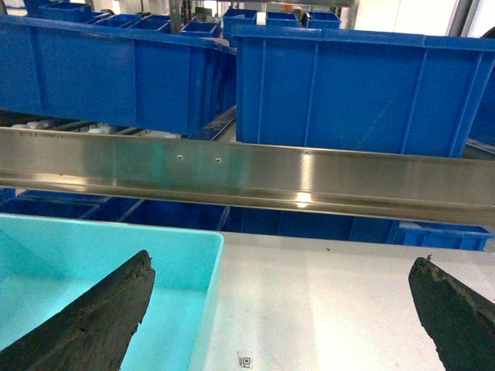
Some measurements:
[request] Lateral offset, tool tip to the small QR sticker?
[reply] left 2.0 centimeters
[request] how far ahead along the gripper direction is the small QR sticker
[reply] 13.0 centimeters
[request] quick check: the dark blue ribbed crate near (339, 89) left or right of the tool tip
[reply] right
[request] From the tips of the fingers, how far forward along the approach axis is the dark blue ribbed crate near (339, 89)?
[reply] 35.5 centimeters
